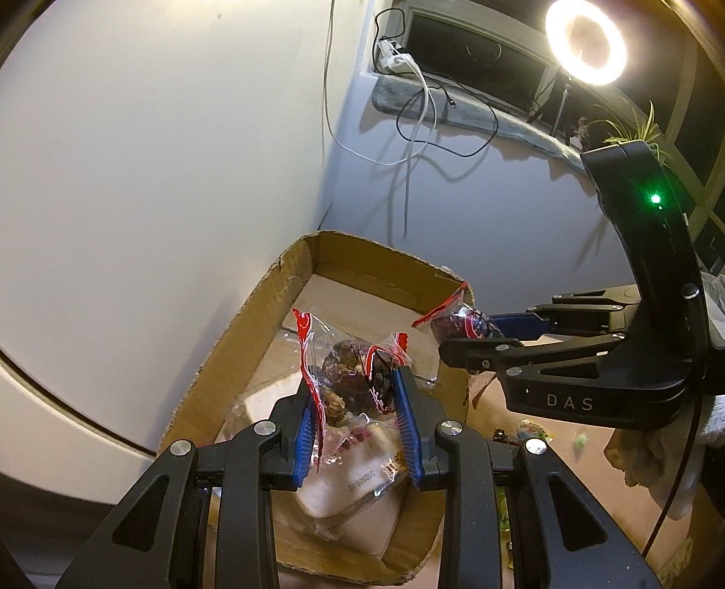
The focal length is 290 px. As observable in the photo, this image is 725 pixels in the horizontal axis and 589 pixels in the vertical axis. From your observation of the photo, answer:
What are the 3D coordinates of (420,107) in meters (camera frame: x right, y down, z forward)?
(0.113, -0.361, 0.458)

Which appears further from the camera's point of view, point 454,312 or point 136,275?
point 454,312

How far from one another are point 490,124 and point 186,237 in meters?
0.56

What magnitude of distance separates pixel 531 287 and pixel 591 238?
0.769 feet

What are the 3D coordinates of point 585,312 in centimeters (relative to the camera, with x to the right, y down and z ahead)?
(13.2, 0.9, 13.1)

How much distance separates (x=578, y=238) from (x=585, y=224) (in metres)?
0.05

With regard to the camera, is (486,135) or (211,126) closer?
(211,126)

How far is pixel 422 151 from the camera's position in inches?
21.09

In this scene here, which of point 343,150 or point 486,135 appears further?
point 343,150

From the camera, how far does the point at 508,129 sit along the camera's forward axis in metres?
0.45

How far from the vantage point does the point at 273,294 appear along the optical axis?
231mm

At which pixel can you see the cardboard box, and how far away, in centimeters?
(234, 345), 18.6 centimeters

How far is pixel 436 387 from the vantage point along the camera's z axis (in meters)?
0.23

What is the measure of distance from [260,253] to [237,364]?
14.1 cm

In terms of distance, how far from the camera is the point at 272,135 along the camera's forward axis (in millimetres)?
225

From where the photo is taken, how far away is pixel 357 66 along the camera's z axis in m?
0.42

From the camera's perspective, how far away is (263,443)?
0.223ft

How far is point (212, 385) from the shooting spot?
16.4 centimetres
